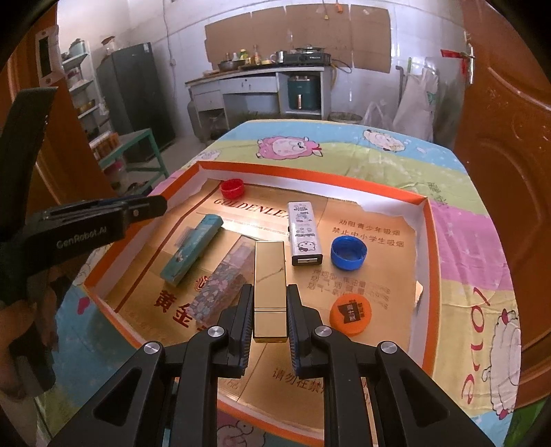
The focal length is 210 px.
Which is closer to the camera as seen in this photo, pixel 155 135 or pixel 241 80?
pixel 241 80

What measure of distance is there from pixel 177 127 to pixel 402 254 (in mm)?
3028

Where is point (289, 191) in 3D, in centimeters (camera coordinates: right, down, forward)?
(2.2, -5.4, 25.4)

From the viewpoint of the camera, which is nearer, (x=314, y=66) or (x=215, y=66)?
(x=314, y=66)

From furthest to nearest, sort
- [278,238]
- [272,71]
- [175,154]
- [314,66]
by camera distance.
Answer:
[175,154] > [272,71] > [314,66] > [278,238]

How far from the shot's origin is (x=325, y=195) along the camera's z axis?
0.775 ft

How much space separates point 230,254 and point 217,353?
0.105 m

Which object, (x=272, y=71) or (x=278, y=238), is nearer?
(x=278, y=238)

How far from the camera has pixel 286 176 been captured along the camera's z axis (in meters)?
0.244

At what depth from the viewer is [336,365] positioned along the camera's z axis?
59 mm

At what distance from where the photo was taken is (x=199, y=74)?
1.799 m

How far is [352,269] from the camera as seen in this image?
0.547 ft

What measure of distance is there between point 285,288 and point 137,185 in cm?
180.6

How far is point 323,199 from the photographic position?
0.774ft

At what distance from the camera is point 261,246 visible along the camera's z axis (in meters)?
0.131

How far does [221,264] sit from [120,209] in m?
0.089

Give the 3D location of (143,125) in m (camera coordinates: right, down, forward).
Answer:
(-1.510, -1.296, 1.912)

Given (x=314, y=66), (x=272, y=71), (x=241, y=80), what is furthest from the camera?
(x=241, y=80)

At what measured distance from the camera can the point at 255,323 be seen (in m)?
0.102

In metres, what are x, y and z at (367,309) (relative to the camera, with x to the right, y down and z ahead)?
(0.066, 0.051, 0.131)

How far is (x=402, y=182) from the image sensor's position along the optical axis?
25.6cm

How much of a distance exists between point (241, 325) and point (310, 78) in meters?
1.703

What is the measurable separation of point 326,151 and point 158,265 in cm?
30.2
